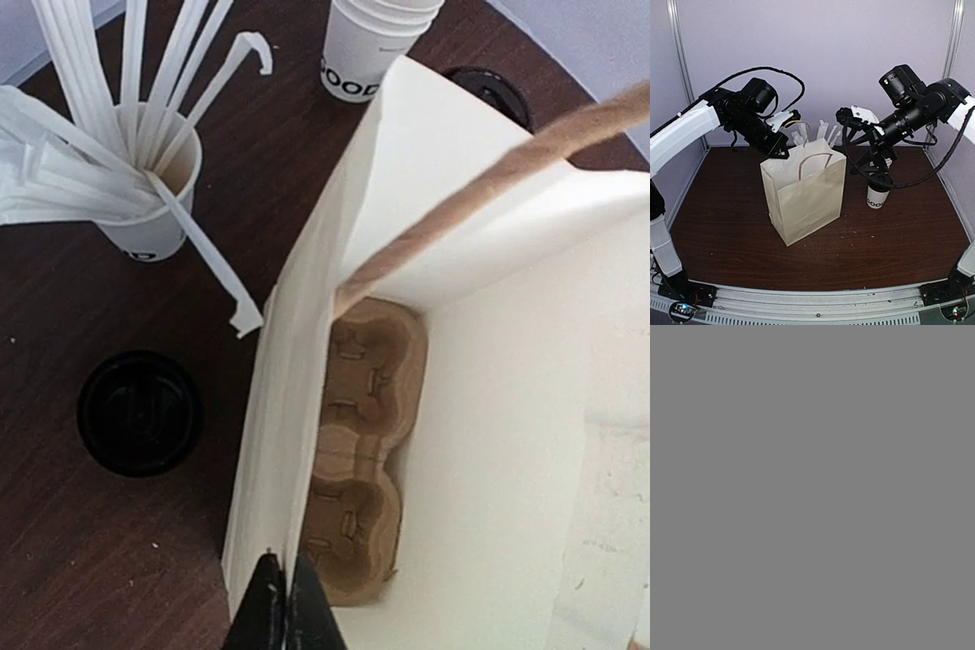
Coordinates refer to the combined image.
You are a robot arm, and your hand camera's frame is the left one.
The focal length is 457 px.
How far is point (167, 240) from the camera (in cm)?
31.5
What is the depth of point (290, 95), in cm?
39.7
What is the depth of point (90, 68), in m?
0.22
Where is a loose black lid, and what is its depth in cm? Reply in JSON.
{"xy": [140, 410], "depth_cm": 31.9}
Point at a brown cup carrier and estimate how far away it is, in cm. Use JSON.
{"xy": [363, 448], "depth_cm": 30.0}
